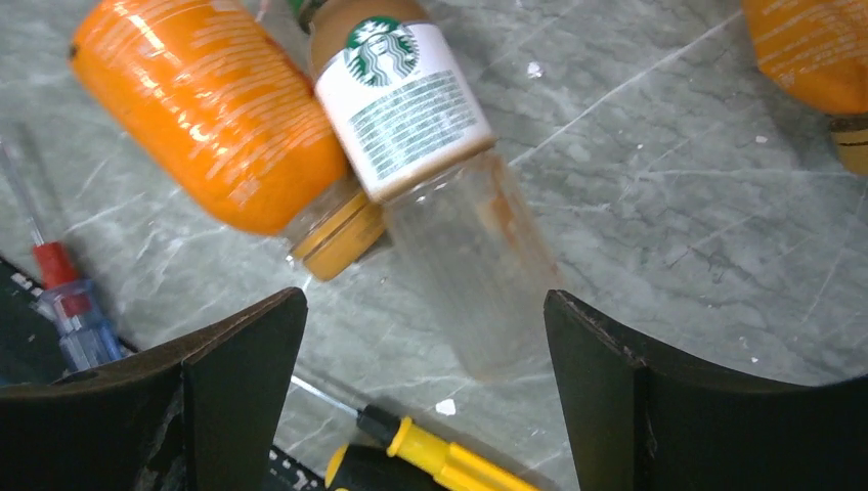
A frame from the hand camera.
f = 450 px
Q: Horizontally in the photo, is the path from the red-and-blue screwdriver at (88, 340) to the yellow-handled screwdriver at (460, 470) to the right or to the left?
A: Right
Q: Judging by depth from the camera, is the red-and-blue screwdriver at (88, 340) closer or farther than the orange label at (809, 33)?
A: Farther
Q: Compared with the red-and-blue screwdriver at (88, 340), which side is the orange label on in the image, left or right?
A: Right
Q: Hey, can you tell whether the gripper is left or right of the bottle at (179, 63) in this picture?
A: Right
Q: As seen in the frame, should the red-and-blue screwdriver at (88, 340) be carried up or down to reach the yellow-handled screwdriver at (460, 470)?
A: Down
Q: When the yellow-handled screwdriver at (460, 470) is moved to the orange label, is the motion up or down in the image?
A: Up
Q: Compared to the red-and-blue screwdriver at (88, 340), which way vertically is the bottle in the image, down or up?
A: Up
